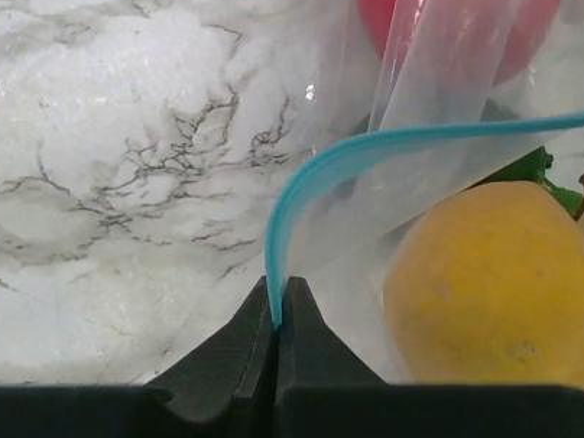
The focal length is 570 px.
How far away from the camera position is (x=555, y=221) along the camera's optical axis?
0.515 feet

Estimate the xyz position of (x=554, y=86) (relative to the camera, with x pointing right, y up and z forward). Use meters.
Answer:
(0.127, 0.064, 0.268)

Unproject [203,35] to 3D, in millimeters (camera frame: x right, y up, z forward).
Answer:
(-40, 82, 254)

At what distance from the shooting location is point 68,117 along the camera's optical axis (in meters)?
0.258

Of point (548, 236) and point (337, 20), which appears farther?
point (337, 20)

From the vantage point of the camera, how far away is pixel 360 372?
3.29 inches

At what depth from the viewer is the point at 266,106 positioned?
263 millimetres

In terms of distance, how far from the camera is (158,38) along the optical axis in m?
0.253

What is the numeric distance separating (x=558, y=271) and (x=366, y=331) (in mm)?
137

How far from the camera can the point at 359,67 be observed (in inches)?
10.28

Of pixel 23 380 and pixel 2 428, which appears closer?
pixel 2 428

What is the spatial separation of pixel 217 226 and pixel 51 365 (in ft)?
0.358

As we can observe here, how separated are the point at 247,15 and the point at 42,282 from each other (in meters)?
0.159

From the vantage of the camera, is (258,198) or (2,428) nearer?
(2,428)

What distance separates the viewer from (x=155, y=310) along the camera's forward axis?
0.281m

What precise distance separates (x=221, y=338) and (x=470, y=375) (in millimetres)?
86

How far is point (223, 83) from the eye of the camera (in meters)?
0.259

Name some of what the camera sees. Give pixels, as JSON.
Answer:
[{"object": "thin light-blue zipper strip", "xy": [493, 127]}]
